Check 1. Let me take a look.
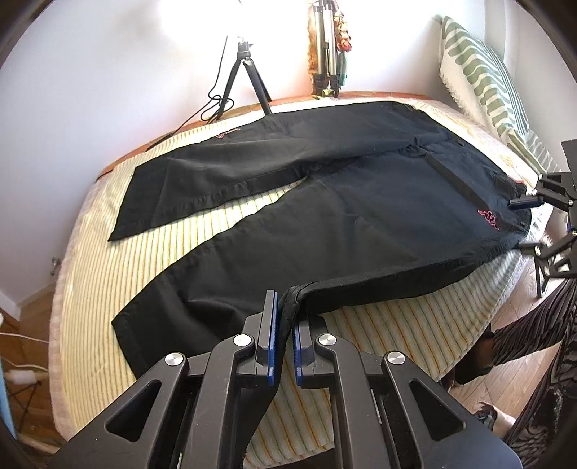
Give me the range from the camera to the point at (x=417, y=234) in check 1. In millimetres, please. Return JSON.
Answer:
{"answer_mm": 204}
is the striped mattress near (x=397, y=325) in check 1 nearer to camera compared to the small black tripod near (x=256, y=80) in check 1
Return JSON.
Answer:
{"answer": true}
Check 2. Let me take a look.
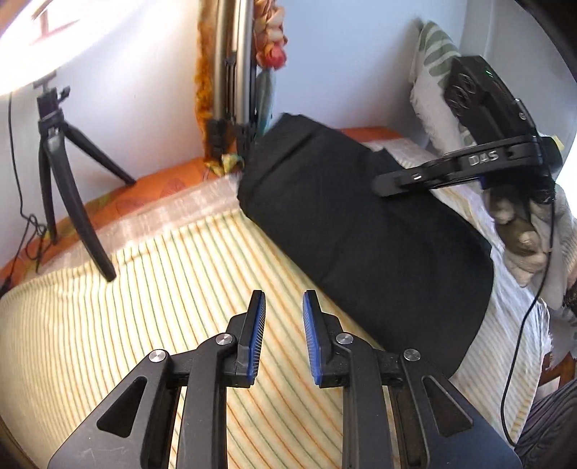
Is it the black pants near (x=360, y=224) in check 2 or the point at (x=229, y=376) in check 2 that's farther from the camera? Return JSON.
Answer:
{"answer": "black pants near (x=360, y=224) in check 2"}
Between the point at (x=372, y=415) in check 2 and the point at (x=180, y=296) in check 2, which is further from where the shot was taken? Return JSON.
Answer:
{"answer": "point at (x=180, y=296) in check 2"}
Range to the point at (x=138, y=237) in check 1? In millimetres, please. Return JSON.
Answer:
{"answer_mm": 243}
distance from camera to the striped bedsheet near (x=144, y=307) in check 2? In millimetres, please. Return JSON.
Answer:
{"answer_mm": 155}
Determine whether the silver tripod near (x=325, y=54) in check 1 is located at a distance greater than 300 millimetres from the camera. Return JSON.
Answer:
{"answer": true}
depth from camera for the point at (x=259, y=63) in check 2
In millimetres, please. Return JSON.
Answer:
{"answer_mm": 208}
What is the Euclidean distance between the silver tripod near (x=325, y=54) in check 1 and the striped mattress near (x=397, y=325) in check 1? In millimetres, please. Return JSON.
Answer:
{"answer_mm": 609}
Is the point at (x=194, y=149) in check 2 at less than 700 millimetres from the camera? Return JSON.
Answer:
{"answer": true}
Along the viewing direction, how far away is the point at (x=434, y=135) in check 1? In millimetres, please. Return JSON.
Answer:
{"answer_mm": 328}
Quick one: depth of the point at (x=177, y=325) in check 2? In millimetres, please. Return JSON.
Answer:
{"answer_mm": 151}
